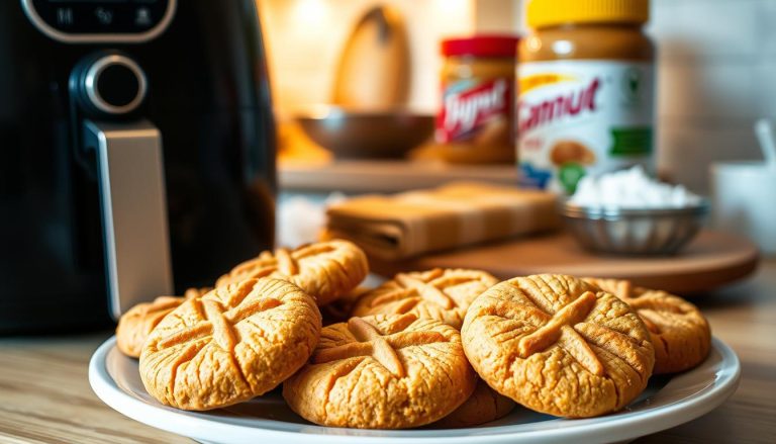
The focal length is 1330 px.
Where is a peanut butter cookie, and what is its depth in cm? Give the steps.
Pixel: (559, 345)
Edge pixels: (464, 321), (650, 369)
Size in pixels = √((650 − 464)² + (369 − 321)²) = 192 px
True size ≈ 7.2 cm
Distance from the camera = focal length × true size ÷ size in pixels = 1330 × 7.2 ÷ 192 = 49.9 cm
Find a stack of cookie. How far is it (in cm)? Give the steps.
Pixel: (407, 341)
Edge pixels: (116, 333), (706, 345)
Size in pixels = √((706 − 116)² + (345 − 333)²) = 590 px
True size ≈ 22.5 cm
Distance from the camera = focal length × true size ÷ size in pixels = 1330 × 22.5 ÷ 590 = 50.7 cm
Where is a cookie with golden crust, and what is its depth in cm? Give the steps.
Pixel: (382, 373)
Edge pixels: (283, 389), (467, 363)
Size in pixels = √((467 − 283)² + (389 − 363)²) = 186 px
True size ≈ 6.9 cm
Distance from the camera = focal length × true size ÷ size in pixels = 1330 × 6.9 ÷ 186 = 49.3 cm
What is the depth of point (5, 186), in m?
0.644
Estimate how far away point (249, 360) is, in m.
0.492
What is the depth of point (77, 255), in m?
0.654
